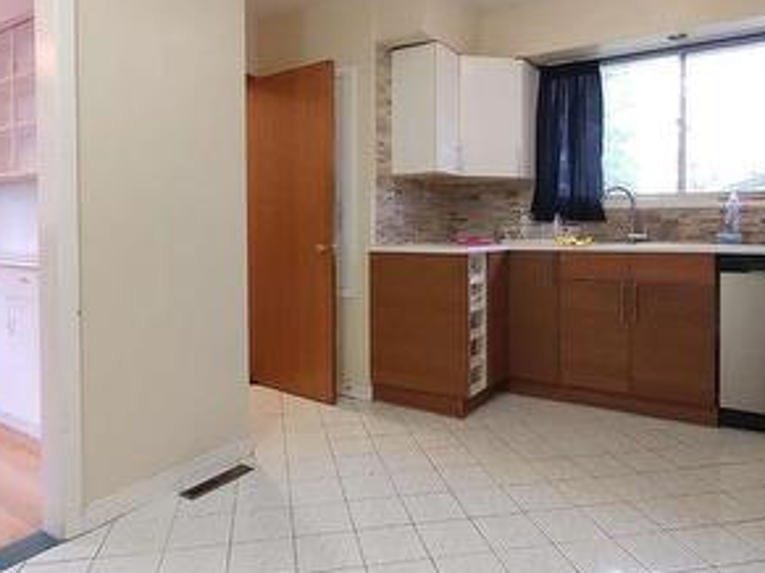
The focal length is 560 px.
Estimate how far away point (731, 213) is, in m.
3.195
